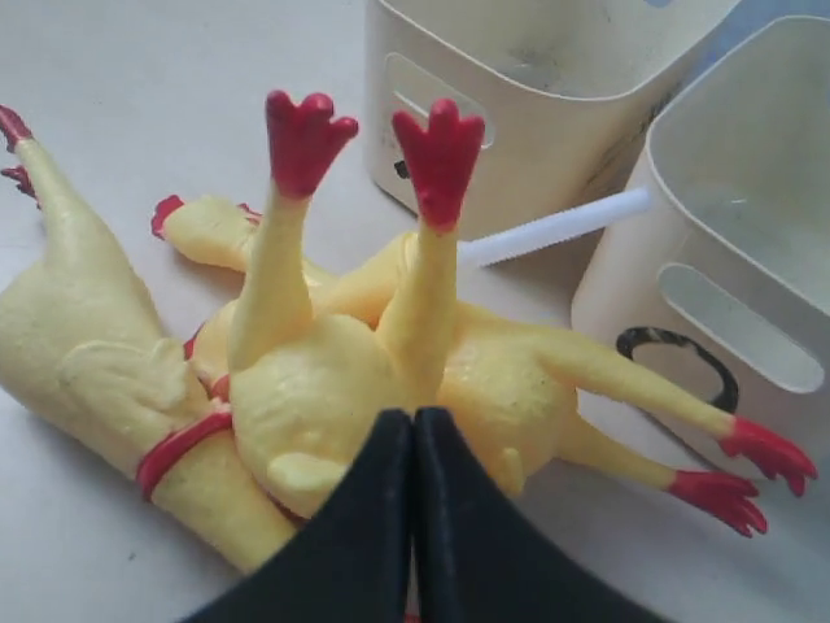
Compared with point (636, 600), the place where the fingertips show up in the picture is higher.
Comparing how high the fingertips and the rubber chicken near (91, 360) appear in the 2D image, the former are lower.
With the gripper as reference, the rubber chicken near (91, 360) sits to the left.
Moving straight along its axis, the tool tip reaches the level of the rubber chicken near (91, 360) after 0.141 meters.
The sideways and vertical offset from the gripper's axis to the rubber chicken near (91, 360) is 0.132 meters to the left and 0.052 meters down.
